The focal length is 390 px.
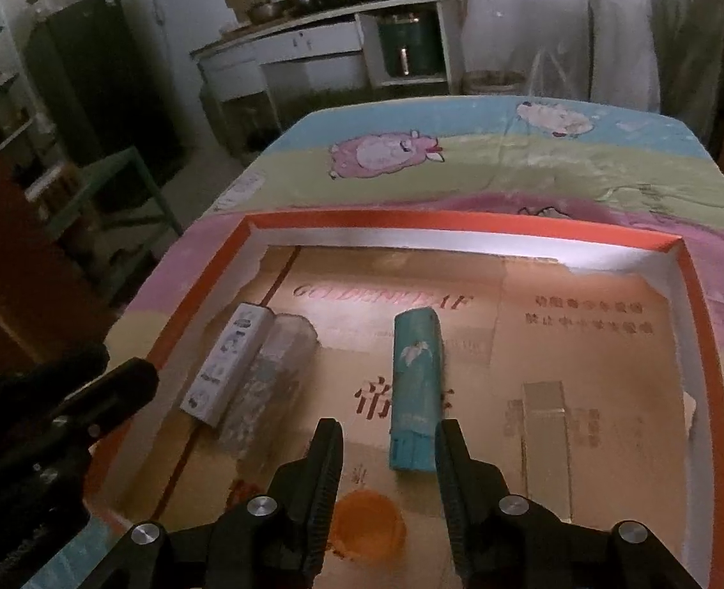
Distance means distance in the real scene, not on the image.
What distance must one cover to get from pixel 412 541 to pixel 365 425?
0.195ft

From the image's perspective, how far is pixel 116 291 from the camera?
4.500ft

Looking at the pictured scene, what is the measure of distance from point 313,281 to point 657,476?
22.9 centimetres

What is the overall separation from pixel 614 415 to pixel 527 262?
110 mm

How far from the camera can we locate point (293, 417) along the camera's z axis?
0.632ft

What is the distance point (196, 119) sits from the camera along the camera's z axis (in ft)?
7.87

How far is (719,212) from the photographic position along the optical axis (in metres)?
0.23

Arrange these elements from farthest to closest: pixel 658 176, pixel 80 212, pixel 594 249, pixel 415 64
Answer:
pixel 80 212 > pixel 415 64 > pixel 658 176 > pixel 594 249

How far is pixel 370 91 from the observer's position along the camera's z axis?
1.68 metres

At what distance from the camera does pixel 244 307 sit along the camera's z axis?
23.5 cm

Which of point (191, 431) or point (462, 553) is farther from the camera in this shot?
point (191, 431)

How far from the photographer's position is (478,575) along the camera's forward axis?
2.37 inches

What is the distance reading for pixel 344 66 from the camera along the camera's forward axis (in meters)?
1.67

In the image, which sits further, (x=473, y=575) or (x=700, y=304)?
(x=700, y=304)

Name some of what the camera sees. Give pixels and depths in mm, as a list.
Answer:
- teal box (415, 396): 168 mm
- shallow tray (463, 223): 230 mm
- white patterned box (223, 367): 211 mm

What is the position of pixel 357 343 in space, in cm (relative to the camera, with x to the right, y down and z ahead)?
(-0.3, 2.7, 21.4)

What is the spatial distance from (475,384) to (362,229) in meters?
0.13

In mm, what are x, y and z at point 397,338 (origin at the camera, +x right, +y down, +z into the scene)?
(18, 22, 194)
